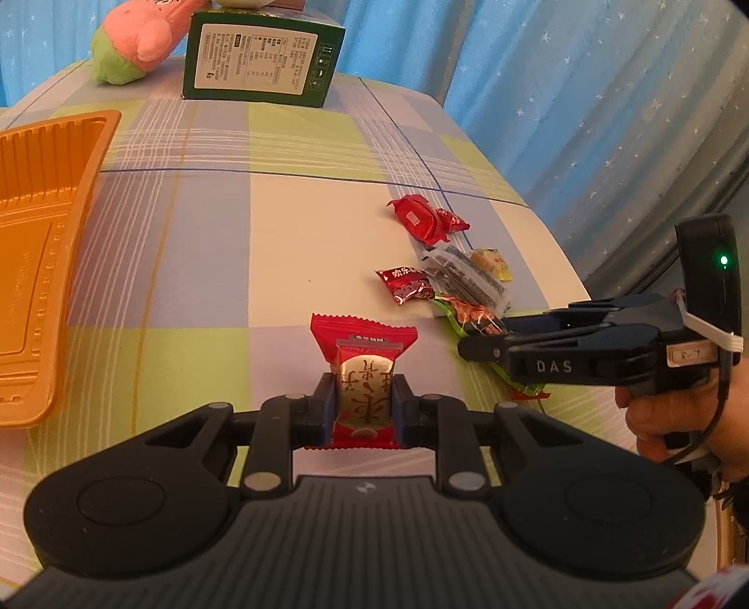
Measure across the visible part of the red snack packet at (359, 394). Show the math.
True size: about 5.8 cm
Edges: (357, 447), (364, 319)
Apparent size = sqrt((364 - 357)^2 + (447 - 319)^2) = 128 px
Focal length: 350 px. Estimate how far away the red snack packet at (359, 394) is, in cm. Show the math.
Distance from the camera = focal length * true size / apparent size = 350 * 5.8 / 128 = 15.9 cm
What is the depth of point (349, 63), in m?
0.68
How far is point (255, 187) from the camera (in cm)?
30.0
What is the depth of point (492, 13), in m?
0.54
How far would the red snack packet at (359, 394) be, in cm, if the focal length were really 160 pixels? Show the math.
Distance from the camera = focal length * true size / apparent size = 160 * 5.8 / 128 = 7.2 cm
